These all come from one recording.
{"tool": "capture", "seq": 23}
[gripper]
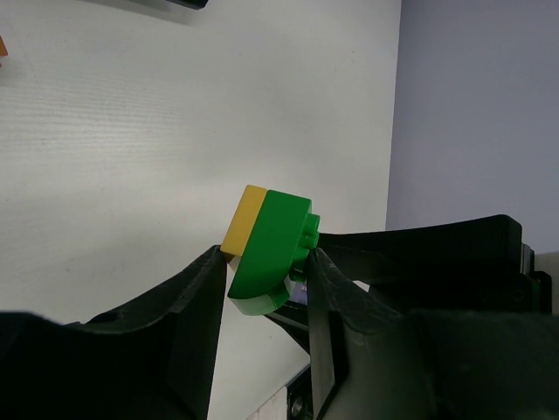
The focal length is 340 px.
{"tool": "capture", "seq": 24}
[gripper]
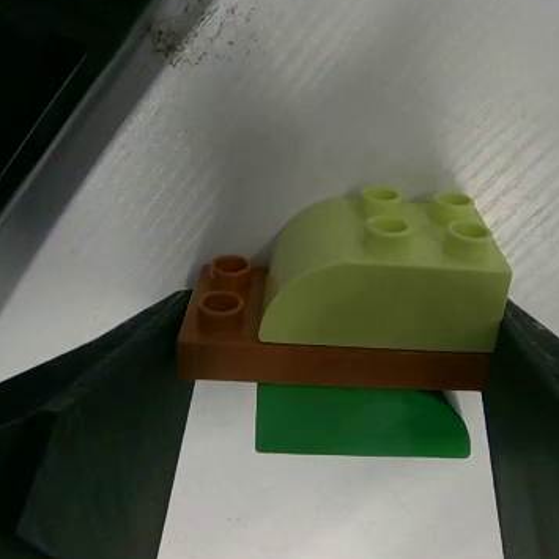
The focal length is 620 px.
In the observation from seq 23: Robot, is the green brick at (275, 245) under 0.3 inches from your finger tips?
No
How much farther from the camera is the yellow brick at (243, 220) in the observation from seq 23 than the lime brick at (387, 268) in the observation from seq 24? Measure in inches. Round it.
1 inch
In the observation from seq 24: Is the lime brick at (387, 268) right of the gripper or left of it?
Right
